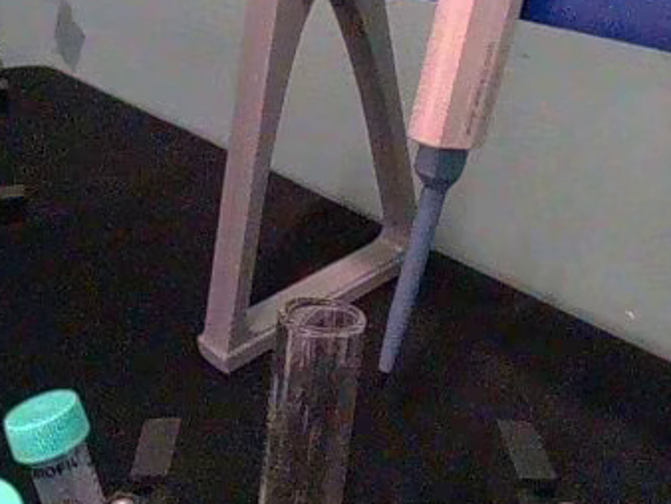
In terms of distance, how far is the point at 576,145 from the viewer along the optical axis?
422mm

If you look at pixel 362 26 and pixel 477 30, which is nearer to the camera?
pixel 477 30

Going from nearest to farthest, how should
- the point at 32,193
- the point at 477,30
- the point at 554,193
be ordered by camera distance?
the point at 477,30 < the point at 554,193 < the point at 32,193

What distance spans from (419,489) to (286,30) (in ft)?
0.712

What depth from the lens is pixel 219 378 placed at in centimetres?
42.3

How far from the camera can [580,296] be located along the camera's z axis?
0.461 metres

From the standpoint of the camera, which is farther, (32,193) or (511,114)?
(32,193)

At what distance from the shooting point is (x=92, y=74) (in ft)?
2.638

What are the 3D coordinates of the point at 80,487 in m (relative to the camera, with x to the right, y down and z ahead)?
(-0.073, 0.067, 0.224)

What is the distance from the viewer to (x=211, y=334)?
0.429 m

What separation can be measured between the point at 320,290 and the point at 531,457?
312mm

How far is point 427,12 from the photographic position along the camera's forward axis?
468 millimetres

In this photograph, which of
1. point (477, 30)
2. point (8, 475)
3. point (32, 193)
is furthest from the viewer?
point (32, 193)

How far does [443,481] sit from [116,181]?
376 millimetres

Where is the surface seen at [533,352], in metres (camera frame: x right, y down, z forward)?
(0.107, 0.054, 0.435)

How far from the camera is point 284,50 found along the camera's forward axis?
0.364 metres

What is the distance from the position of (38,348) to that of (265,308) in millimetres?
131

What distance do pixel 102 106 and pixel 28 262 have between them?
0.929 feet

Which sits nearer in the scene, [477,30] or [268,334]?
[477,30]

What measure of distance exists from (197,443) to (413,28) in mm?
274

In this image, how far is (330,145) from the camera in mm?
572

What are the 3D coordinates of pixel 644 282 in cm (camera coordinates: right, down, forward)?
(16.5, 1.6, 42.8)

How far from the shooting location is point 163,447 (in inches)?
5.99
